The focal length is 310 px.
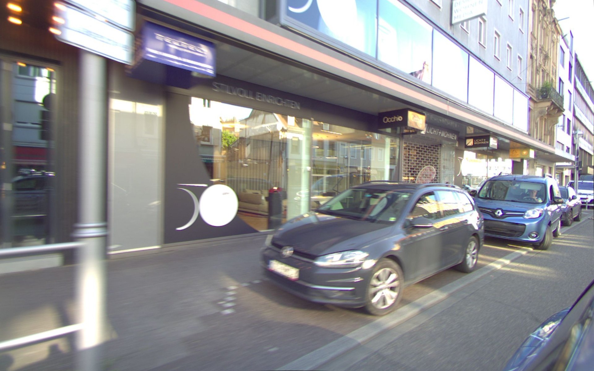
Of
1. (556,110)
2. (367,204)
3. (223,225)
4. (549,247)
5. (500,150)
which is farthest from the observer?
(556,110)

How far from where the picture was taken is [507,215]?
7.33 meters

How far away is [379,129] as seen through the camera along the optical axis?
1012 cm

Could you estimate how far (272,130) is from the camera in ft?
37.0

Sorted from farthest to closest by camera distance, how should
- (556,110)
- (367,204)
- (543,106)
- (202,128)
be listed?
1. (556,110)
2. (543,106)
3. (202,128)
4. (367,204)

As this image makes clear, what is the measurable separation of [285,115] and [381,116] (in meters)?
3.01

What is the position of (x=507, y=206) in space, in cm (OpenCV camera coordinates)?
(514, 58, 736)

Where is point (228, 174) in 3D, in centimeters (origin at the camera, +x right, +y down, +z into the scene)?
(-258, -28, 1233)

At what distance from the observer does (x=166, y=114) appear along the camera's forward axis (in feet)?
18.5

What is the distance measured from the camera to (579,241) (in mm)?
8152

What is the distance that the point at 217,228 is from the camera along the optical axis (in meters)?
6.42

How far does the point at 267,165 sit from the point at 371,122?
5.42 meters

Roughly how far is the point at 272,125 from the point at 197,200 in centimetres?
468

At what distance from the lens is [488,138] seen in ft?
43.2

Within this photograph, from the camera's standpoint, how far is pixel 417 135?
38.3 feet

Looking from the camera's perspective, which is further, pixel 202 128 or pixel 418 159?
pixel 418 159

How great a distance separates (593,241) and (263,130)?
1002 cm

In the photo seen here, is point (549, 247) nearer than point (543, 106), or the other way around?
point (549, 247)

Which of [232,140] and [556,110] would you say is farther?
[556,110]

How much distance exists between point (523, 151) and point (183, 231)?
19852 millimetres

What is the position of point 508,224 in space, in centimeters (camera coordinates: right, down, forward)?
(510, 97, 728)

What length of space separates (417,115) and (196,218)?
667cm

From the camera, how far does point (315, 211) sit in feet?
14.9
